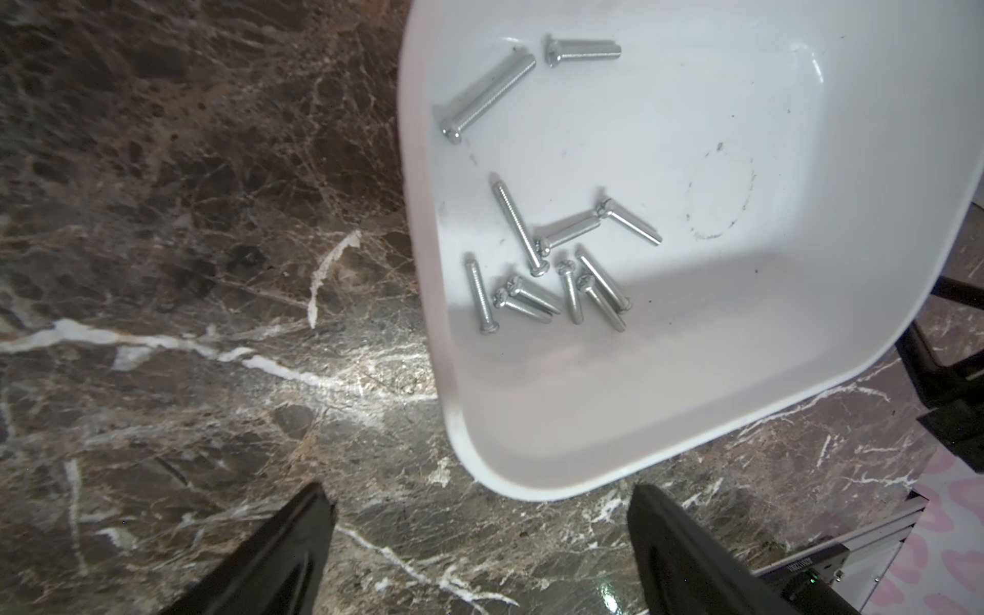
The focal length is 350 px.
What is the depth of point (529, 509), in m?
0.213
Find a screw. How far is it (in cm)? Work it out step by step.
Location: (538, 265)
Endpoints: (498, 180), (542, 274)
Size in the image = √((542 − 498)² + (274 − 180)²) = 104 px
Real size ≈ 4.3 cm
Depth = focal length × real size / size in the image = 350 × 4.3 / 104 = 14.5 cm
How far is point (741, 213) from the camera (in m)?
0.188
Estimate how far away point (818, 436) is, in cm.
31.1
